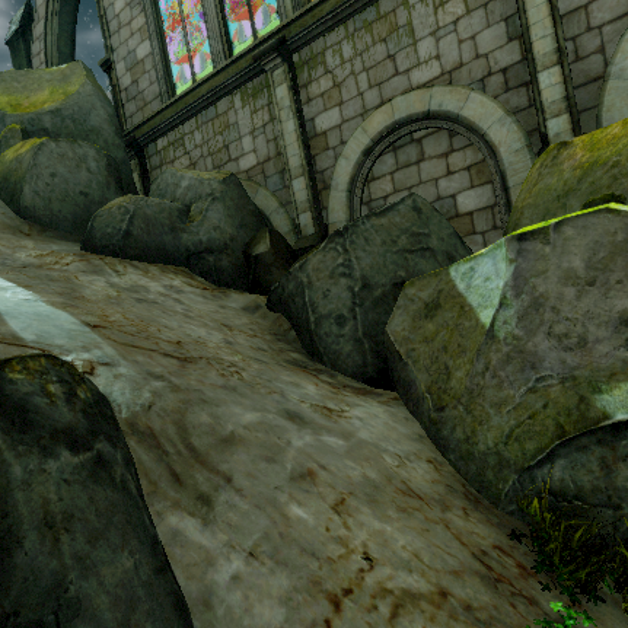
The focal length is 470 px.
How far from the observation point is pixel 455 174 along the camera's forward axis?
9.62 meters

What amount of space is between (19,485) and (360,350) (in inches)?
205

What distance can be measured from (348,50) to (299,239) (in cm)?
398

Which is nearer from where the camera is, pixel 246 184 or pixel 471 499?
pixel 471 499

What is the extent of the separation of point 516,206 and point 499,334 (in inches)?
126

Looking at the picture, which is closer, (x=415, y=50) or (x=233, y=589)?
(x=233, y=589)

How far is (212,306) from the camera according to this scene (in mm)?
7364

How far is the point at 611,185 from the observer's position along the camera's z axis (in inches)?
208

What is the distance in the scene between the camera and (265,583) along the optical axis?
8.41 ft

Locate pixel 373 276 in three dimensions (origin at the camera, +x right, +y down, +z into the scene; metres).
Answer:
(0.81, -0.51, 6.82)

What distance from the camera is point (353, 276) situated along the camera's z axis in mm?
6743

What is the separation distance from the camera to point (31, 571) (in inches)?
54.2

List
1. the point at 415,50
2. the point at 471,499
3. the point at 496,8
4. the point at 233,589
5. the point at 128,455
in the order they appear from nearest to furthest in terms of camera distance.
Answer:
the point at 128,455
the point at 233,589
the point at 471,499
the point at 496,8
the point at 415,50

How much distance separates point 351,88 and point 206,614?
10318 millimetres

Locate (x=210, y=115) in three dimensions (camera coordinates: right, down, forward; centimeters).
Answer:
(-275, -510, 1234)

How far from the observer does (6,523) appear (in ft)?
4.56

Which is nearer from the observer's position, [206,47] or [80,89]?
[80,89]

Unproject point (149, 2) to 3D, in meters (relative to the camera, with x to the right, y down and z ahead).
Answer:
(-4.71, -8.73, 13.48)

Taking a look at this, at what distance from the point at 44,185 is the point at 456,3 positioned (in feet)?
28.4

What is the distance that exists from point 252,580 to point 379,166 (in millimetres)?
9202

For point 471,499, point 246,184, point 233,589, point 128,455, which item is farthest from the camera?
point 246,184

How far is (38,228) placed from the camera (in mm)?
9042

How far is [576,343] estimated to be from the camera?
13.6 ft
